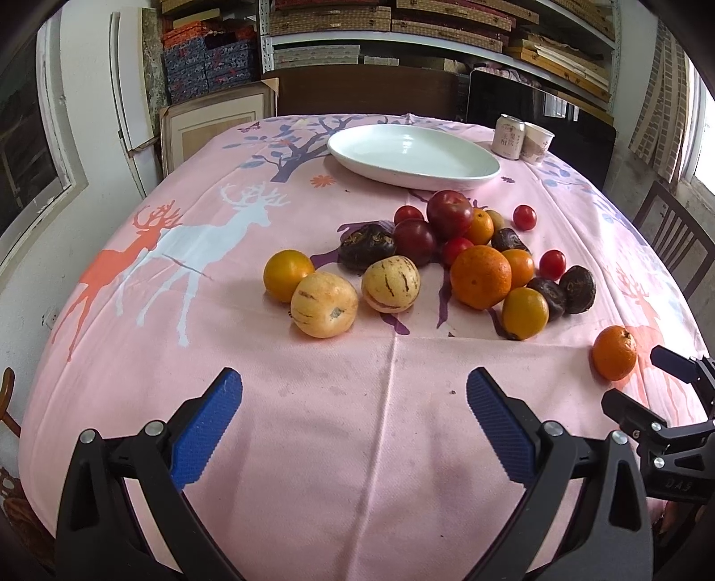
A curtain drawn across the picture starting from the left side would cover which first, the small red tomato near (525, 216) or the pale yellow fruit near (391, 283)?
the pale yellow fruit
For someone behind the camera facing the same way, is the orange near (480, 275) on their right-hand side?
yes
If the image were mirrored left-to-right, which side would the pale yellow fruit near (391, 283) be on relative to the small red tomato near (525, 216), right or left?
right
